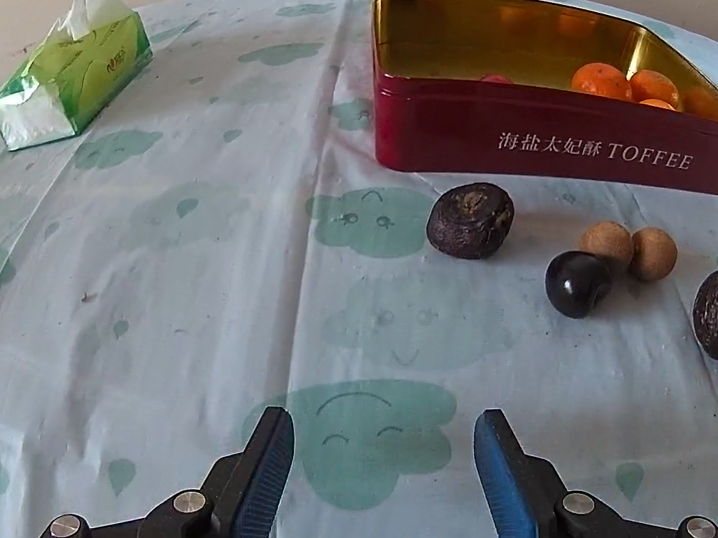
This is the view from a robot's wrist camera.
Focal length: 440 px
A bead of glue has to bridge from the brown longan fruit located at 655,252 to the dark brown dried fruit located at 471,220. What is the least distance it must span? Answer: 5.5 centimeters
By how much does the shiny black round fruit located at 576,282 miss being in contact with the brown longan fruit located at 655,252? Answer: 2.1 centimeters
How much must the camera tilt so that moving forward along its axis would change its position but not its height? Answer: 51 degrees
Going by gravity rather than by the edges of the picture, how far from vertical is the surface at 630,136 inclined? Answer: 1 degree
